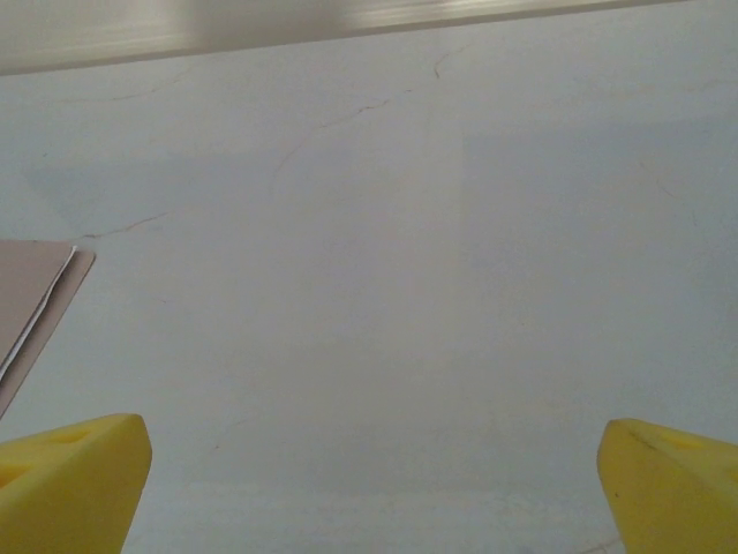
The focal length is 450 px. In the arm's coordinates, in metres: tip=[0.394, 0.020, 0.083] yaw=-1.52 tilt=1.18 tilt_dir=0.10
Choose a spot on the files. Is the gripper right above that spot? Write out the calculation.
Files: pixel (38, 307)
Going straight down, the gripper lands at: (398, 521)
Error right in the image ≈ -0.180 m
Error up in the image ≈ 0.100 m
Image right, in the arm's axes = (cos(yaw), sin(yaw)) = (cos(-1.52), sin(-1.52)) = (0.051, -0.999)
Image up, in the arm's axes = (-sin(yaw), cos(yaw)) = (0.999, 0.051)
Move = error right × image right + error up × image up = -0.180 × (0.051, -0.999) + 0.100 × (0.999, 0.051) = (0.091, 0.185) m
Target = tip + move = (0.394, 0.020) + (0.091, 0.185) = (0.485, 0.205) m
Distance to move = √(0.091² + 0.185²) = 0.206 m
Lined up (within 0.02 m)? 0.206 ≥ 0.02, so no
